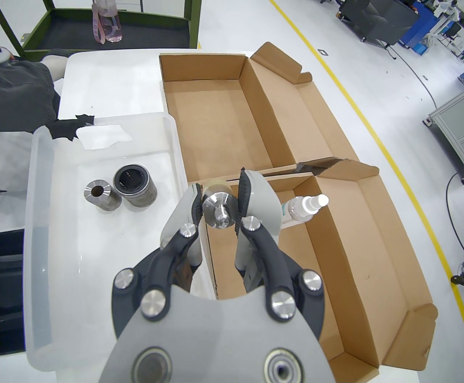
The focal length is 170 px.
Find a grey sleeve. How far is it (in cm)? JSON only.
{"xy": [102, 196], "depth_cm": 25.5}
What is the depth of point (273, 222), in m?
0.097
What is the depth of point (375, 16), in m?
2.038
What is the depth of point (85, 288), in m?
0.248
